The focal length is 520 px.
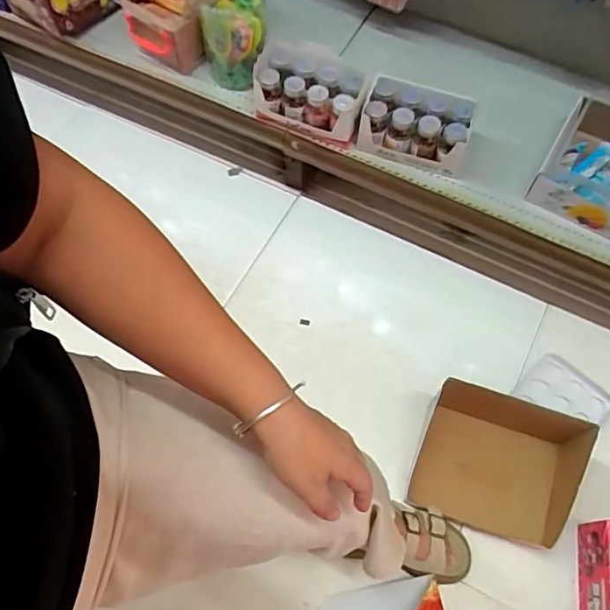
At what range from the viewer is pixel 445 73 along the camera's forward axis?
112.6cm

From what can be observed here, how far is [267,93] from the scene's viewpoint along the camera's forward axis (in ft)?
3.364

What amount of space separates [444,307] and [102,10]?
3.055ft

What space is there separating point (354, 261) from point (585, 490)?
65.3cm

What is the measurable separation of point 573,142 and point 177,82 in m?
0.796

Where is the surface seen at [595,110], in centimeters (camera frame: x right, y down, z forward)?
(53.9, -35.5, 99.5)

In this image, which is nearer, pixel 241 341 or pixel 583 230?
pixel 241 341

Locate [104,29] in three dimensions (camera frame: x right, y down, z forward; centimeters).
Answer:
(-40.9, -55.6, 112.6)

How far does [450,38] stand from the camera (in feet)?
3.743

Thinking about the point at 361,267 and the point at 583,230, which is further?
the point at 361,267

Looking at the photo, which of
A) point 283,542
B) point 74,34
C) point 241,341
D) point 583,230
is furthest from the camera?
point 74,34

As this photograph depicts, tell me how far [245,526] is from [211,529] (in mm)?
30

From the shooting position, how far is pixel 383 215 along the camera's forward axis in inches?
46.25

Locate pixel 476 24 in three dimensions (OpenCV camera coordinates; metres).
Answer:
(0.351, -0.565, 1.120)

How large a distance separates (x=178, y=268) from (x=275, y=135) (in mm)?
782

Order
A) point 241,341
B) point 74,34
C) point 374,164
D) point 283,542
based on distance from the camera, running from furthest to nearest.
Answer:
point 74,34
point 374,164
point 283,542
point 241,341

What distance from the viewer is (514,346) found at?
1.043 metres

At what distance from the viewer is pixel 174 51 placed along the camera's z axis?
1112mm

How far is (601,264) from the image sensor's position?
93.7cm

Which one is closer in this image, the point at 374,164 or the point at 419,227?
the point at 374,164

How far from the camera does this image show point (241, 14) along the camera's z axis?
101.0 cm

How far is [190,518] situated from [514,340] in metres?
0.826

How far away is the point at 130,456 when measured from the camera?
0.407 m
